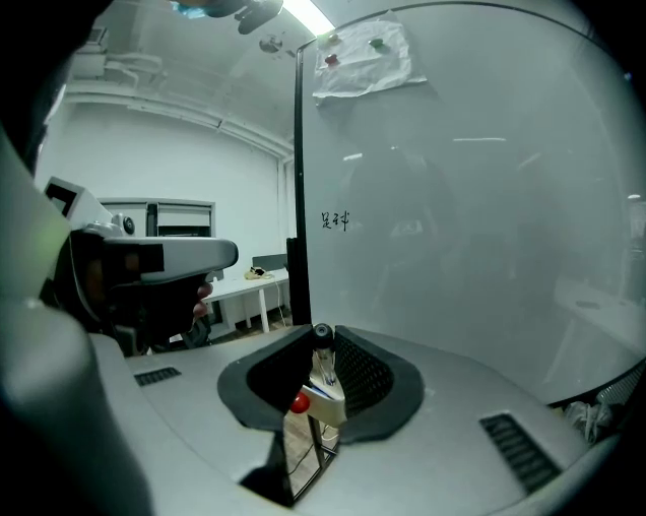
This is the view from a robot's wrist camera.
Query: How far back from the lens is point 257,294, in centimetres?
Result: 226.7 centimetres
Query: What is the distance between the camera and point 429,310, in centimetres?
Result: 17.5 centimetres
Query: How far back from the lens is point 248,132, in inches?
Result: 73.7 inches
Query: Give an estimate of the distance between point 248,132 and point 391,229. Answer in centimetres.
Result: 287.4 centimetres
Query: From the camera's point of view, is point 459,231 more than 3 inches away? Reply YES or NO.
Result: YES
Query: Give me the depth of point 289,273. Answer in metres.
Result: 0.283 metres
